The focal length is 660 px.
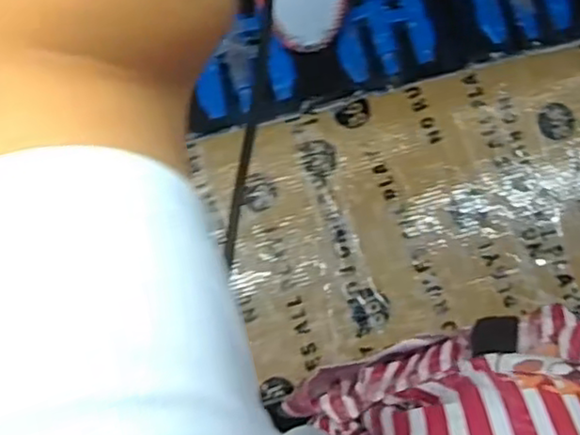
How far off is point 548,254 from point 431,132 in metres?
0.148

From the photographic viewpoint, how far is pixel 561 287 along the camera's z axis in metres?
0.529

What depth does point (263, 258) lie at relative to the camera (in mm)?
586

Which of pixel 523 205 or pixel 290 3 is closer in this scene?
pixel 523 205

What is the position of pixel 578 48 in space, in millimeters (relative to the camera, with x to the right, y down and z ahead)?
(260, -153, 551)

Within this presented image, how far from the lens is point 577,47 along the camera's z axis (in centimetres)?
55.2

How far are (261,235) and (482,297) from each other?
0.197 m

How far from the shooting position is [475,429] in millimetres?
255

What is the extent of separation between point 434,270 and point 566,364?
0.206m

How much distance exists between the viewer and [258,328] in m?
0.575

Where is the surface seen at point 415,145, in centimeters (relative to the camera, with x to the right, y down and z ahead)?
(11.1, -6.4, 57.2)

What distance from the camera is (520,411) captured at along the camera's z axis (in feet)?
0.848

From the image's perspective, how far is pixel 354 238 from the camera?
1.869 feet

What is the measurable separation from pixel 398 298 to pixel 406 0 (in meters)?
0.306

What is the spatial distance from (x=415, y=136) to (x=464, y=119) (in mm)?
46

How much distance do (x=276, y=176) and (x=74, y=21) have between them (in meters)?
0.405

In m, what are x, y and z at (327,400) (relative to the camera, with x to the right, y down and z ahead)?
(0.029, 0.128, 0.480)

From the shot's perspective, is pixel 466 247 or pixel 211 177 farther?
pixel 211 177

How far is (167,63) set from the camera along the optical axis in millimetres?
225

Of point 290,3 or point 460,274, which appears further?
point 290,3

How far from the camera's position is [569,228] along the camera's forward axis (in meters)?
0.533
